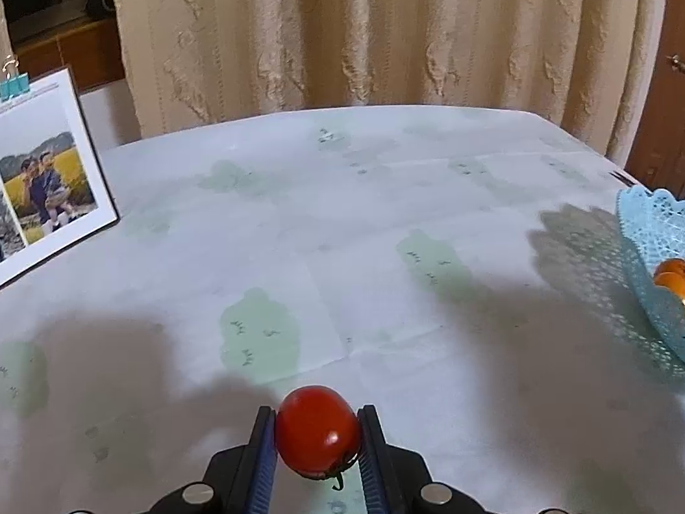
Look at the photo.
need distance the light blue lattice basket at pixel (x=643, y=216) to the red tomato at pixel (x=319, y=427)
About 33 cm.

Which lies at a shorter distance from the camera: the light blue lattice basket or the red tomato at pixel (x=319, y=427)?
The red tomato.

In this image, is the red tomato at pixel (x=319, y=427) narrower than 1 cm? Write 1 for yes and 0 for no.
0

